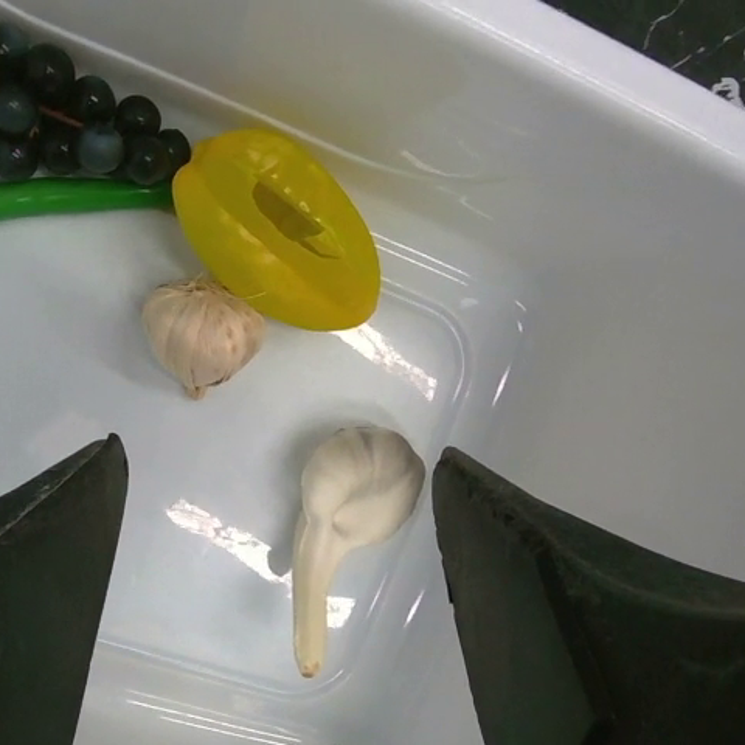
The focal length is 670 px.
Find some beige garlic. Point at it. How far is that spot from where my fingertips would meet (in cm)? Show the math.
Where the fingertips would meet: at (275, 464), depth ≈ 14.9 cm
Beige garlic: at (202, 326), depth ≈ 25.2 cm
Ahead = object depth − fingertip depth = 25.2 − 14.9 = 10.3 cm
Right of the fingertips ≈ -2.9 cm
Down from the fingertips ≈ -3.8 cm
Distance = √(ahead² + right² + down²) = √(10.3² + (-2.9)² + (-3.8)²) = 11.4 cm
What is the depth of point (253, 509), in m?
0.307
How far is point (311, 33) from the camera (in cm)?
19.0
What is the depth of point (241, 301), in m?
0.260
